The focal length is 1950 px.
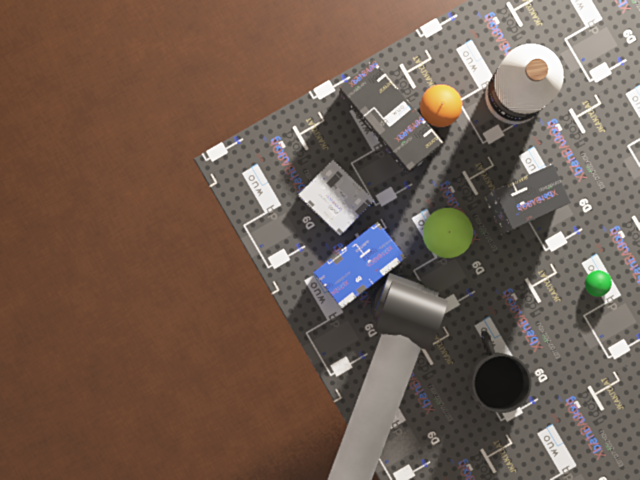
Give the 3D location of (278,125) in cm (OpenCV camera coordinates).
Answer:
(-6.2, -17.1, 292.0)

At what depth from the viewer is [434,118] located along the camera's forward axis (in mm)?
2872

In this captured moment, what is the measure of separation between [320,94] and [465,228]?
30.0cm

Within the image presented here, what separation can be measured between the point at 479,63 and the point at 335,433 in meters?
1.084

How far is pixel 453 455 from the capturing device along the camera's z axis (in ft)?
9.520

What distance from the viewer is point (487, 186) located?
291.6 centimetres

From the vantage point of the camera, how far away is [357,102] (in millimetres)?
2833

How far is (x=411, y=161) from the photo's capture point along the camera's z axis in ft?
9.283

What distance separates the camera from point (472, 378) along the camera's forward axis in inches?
111.13

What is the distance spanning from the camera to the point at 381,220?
9.563ft

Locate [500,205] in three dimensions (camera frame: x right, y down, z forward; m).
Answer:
(0.254, -0.049, 2.752)

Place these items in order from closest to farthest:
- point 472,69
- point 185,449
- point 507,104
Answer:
1. point 507,104
2. point 472,69
3. point 185,449

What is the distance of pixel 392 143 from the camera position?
2830mm

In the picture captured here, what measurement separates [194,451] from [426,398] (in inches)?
38.25

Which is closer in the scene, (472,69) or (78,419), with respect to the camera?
(472,69)

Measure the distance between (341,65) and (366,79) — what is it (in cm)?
97.2

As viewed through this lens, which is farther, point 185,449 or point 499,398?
point 185,449

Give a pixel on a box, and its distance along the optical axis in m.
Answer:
[359, 265], 2.840 m
